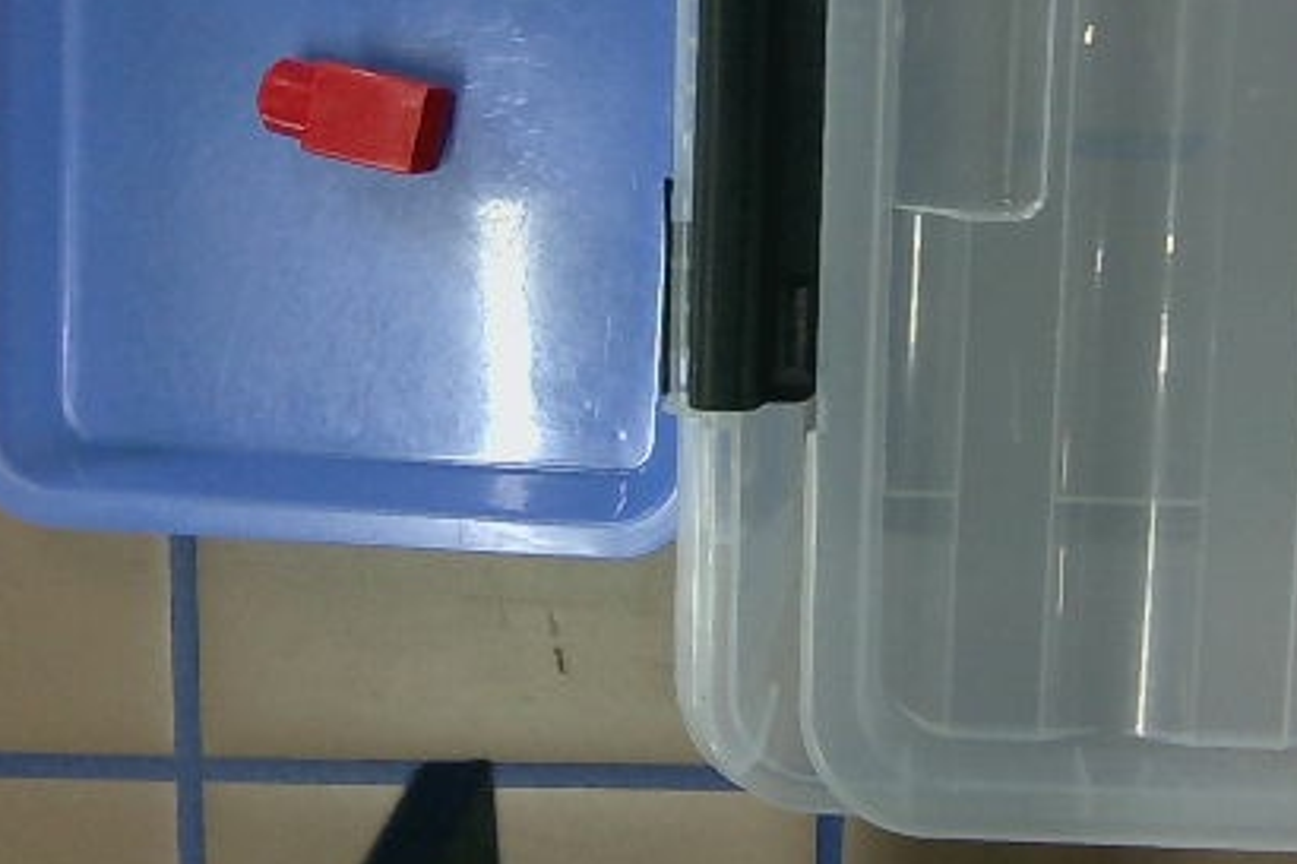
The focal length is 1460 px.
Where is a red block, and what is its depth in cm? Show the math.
Location: (359, 115)
Edges: (261, 92), (443, 134)
Size in pixels = √((443 - 261)² + (134 - 92)²) = 187 px
True size ≈ 6.1 cm
Depth = focal length · true size / size in pixels = 1460 · 6.1 / 187 = 47.6 cm
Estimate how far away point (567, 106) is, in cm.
51.8
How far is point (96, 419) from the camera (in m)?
0.53
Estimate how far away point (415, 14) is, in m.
0.51
